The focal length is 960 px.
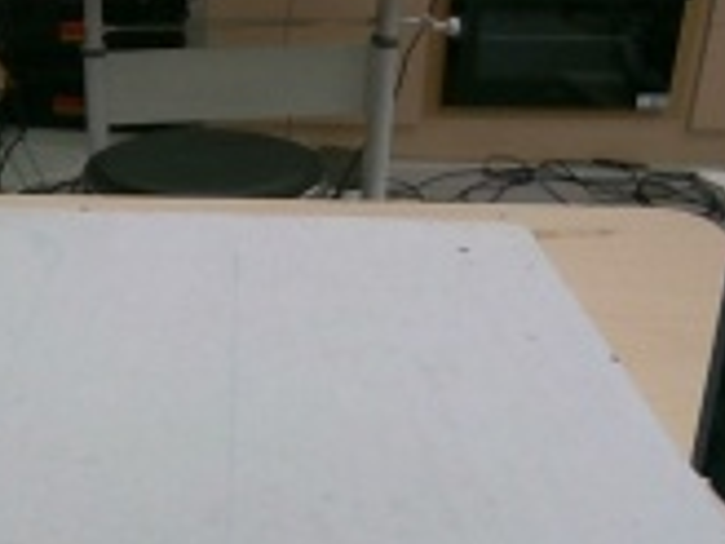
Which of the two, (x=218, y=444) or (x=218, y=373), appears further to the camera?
(x=218, y=373)

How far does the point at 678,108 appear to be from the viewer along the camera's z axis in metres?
2.704

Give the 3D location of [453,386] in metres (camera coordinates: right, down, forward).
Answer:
(0.026, 0.036, 0.310)

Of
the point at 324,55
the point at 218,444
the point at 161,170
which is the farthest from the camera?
the point at 324,55

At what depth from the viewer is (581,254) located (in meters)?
0.469

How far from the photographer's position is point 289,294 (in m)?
0.363

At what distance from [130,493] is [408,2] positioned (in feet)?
7.936

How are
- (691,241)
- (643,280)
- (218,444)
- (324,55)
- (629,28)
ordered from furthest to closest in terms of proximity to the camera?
(629,28) → (324,55) → (691,241) → (643,280) → (218,444)

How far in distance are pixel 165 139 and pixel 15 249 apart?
976 mm

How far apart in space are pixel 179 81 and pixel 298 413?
1642 mm

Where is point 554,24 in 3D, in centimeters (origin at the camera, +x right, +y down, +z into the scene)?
(47.7, -64.0, 261.2)

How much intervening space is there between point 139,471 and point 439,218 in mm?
232

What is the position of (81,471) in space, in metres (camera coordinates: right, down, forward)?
(-0.076, 0.054, 0.251)

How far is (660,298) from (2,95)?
2.565 m

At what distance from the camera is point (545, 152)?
271.7 centimetres

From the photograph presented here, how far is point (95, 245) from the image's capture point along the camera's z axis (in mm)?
395

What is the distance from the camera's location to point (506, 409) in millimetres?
300

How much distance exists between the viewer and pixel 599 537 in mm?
249

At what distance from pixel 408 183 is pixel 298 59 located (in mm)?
733

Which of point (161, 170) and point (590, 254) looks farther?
point (161, 170)

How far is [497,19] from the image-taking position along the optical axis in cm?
258.6

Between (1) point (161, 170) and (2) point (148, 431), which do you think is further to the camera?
(1) point (161, 170)

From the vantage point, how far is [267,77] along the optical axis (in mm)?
1887
